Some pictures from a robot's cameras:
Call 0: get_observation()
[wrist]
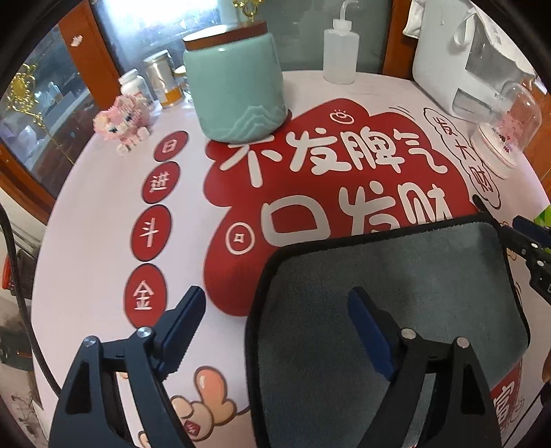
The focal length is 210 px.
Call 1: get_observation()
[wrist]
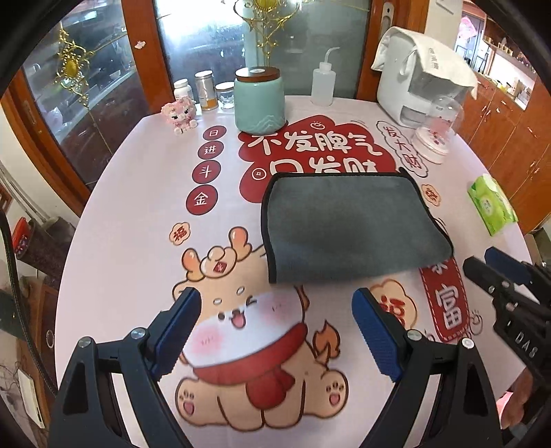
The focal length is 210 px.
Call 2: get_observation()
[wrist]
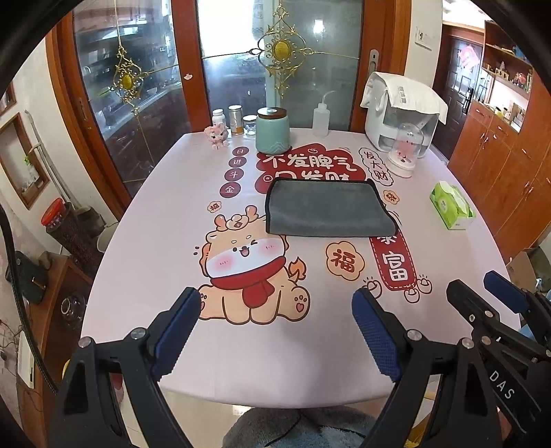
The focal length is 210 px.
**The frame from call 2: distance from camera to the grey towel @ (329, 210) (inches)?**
18.7 inches

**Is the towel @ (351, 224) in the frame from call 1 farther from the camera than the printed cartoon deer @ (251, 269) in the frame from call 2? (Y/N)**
N

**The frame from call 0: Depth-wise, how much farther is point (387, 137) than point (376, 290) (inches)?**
3.3 inches

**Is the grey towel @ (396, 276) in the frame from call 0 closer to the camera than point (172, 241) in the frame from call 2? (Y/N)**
Y

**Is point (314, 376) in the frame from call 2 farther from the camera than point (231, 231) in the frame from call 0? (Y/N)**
Y

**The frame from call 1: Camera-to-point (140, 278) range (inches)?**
10.4 inches

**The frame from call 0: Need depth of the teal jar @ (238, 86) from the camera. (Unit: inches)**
6.5 inches

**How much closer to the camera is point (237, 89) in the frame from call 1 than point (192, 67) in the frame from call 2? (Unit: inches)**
9.3 inches

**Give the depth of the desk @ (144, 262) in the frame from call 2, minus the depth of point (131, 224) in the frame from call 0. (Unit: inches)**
8.0 inches

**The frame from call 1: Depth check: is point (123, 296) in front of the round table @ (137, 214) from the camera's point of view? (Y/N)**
Y

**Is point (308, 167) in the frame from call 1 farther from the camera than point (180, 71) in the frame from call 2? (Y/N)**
N

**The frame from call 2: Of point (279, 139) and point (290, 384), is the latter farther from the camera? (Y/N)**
N

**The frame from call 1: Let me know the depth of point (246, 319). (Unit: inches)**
9.4 inches

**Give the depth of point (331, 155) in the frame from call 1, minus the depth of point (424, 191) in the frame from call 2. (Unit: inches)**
-6.1 inches

